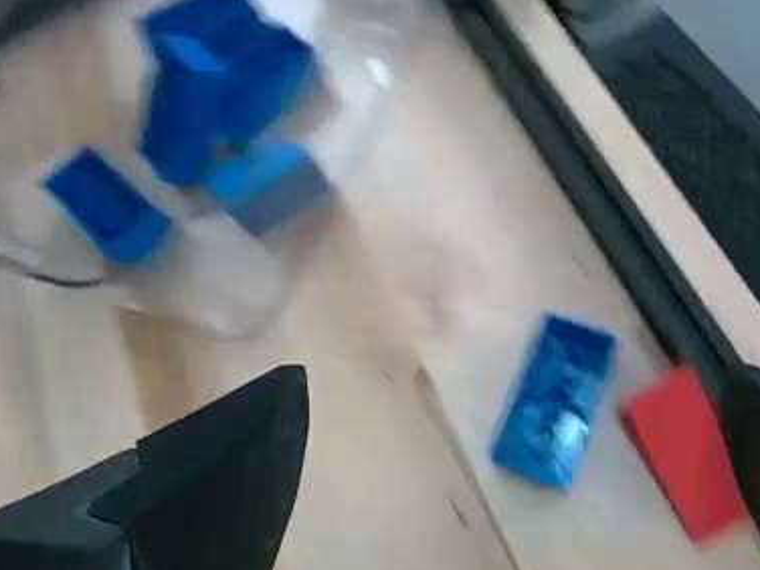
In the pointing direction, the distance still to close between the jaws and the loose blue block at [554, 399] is 5.1 in.
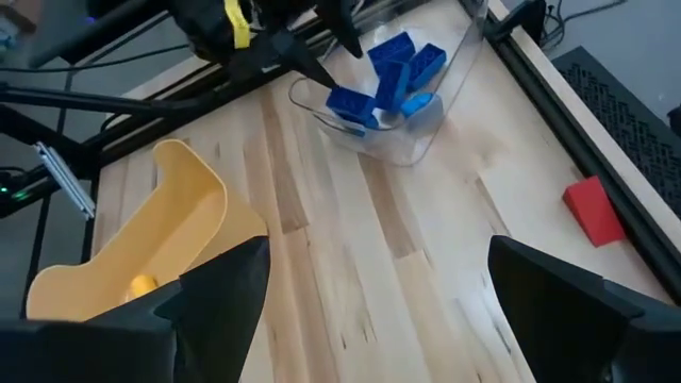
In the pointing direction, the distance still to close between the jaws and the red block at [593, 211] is 8.4 in.
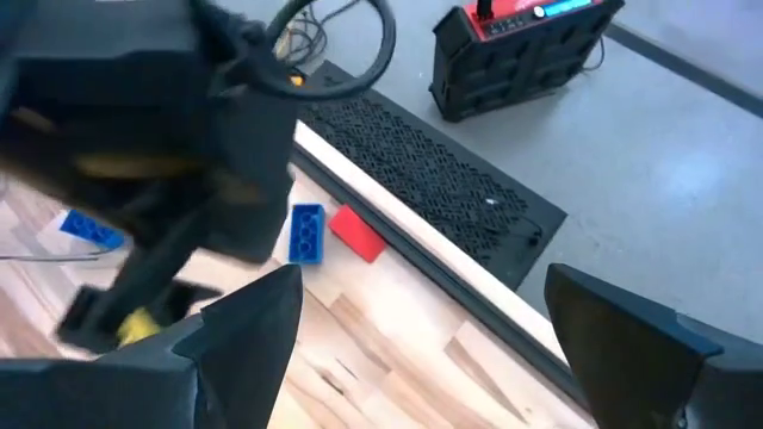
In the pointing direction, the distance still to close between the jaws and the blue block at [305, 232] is 11.4 in.
